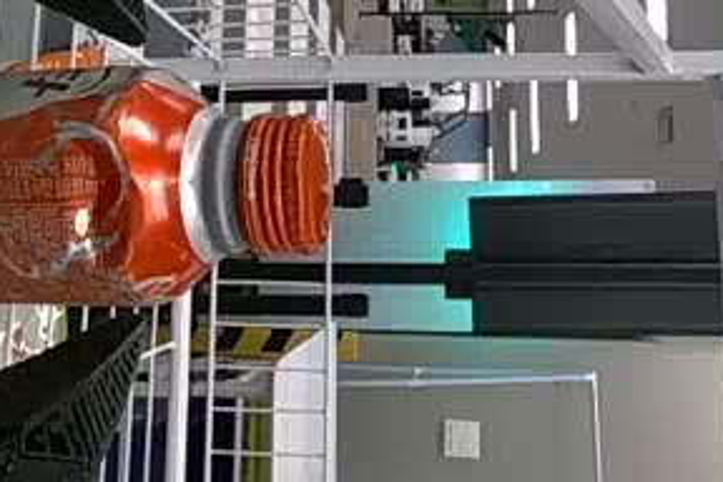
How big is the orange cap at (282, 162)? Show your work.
Real size ≈ 3.5 cm
Edge pixels: (282, 114), (282, 252)
Size in the image = 252 - 114 = 138 px
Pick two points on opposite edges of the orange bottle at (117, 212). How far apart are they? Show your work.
Real size ≈ 6.2 cm
Edge pixels: (116, 305), (121, 67)
Size in the image = √((121 - 116)² + (305 - 67)²) = 238 px
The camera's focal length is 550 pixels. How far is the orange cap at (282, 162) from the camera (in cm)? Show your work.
Distance from the camera = focal length · real size / size in the image = 550 · 3.5 / 138 = 13.9 cm
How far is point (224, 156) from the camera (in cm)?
13.3
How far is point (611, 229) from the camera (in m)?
1.225
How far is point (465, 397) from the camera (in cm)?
187.4
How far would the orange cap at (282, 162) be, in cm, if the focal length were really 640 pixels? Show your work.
Distance from the camera = focal length · real size / size in the image = 640 · 3.5 / 138 = 16.2 cm
